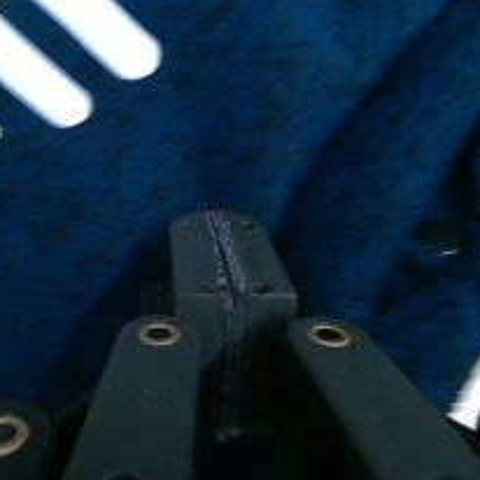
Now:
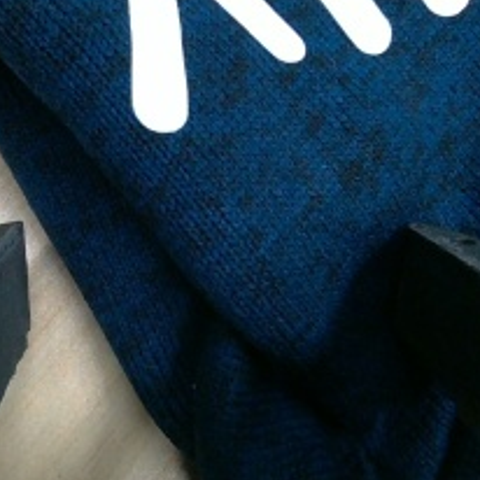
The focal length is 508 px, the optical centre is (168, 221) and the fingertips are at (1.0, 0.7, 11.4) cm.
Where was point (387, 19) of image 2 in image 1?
[86, 91]
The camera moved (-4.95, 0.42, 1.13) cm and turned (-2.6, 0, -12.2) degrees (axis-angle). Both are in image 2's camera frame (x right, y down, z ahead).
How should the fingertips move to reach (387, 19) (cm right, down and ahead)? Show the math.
Match in image 1: (86, 91)
Lens distortion: small
With the camera's turn undone = (86, 91) rotated by (2.6, 0, 12.2) degrees = (117, 52)
Disparity in x = 117 − 387 = -270 px
Pixels from centre = 117 − 168 = -51 px
Depth = (focal length × move right − pixels from centre × move ahead) / disparity = (508 × (-4.95) − (-51) × 1.13) / (-270) = (-2514.6 − (-57.63)) / (-270) = -2456.97 / (-270) = 9.1 cm
Right of the camera = (x − centre x) × depth / focal length = (387 − 168) × 9.1 / 508 = 3.9 cm
Down from the camera = (y − centre y) × depth / focal length = (19 − 221) × 9.1 / 508 = -3.6 cm
Offset = (right, down, depth) − fingertips = (3.9, -3.6, 9.1) − (1.0, 0.7, 11.4) = (2.9, -4.3, -2.3) cm
Is that point where the fingertips would close? no
